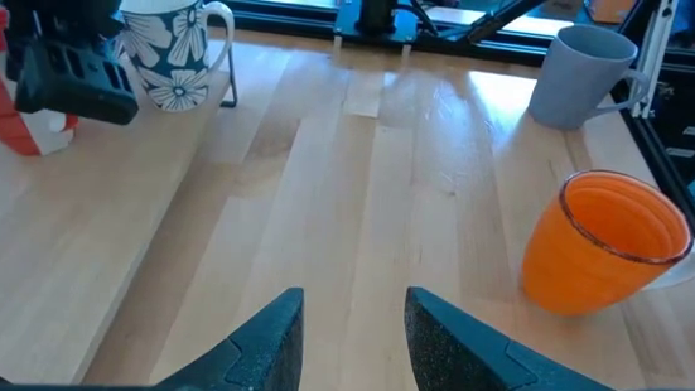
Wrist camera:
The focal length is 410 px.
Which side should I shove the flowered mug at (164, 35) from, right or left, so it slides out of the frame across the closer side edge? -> right
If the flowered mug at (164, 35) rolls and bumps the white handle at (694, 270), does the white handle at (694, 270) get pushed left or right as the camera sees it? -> right
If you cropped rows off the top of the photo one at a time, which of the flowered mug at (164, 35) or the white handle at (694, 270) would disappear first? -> the flowered mug
